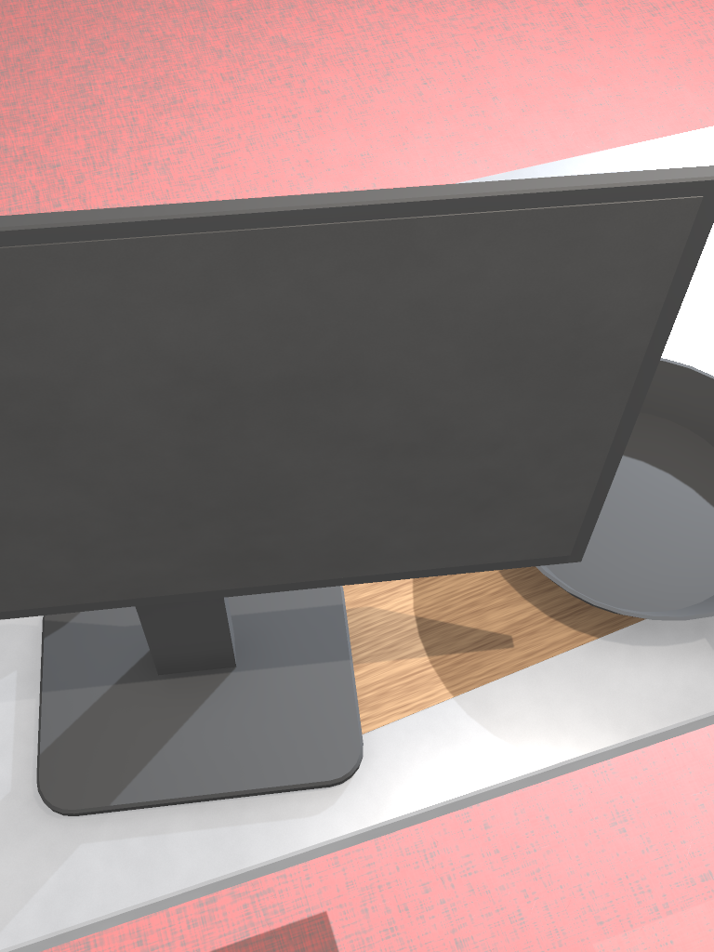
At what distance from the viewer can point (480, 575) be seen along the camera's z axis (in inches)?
32.88

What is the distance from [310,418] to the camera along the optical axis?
52.6cm

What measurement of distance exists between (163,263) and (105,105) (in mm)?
2226

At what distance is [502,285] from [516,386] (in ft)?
0.24

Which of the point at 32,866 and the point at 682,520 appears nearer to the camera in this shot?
the point at 32,866

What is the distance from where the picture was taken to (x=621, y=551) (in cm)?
84.4

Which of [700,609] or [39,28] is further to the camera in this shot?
[39,28]

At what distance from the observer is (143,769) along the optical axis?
73.8 centimetres

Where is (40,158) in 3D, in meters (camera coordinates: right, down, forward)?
(-0.681, -0.683, 2.369)

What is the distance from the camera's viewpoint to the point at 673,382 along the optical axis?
2.952 ft

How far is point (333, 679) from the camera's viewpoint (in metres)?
0.78

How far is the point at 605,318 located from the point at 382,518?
18.2cm

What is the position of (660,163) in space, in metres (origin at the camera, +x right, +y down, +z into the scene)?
(0.301, -0.310, 1.092)

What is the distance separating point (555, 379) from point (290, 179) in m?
1.93

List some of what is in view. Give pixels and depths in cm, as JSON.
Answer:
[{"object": "monitor", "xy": [301, 445], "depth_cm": 54.3}]

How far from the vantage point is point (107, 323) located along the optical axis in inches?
17.83

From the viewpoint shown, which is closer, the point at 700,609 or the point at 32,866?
the point at 32,866

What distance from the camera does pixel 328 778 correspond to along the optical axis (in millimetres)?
737
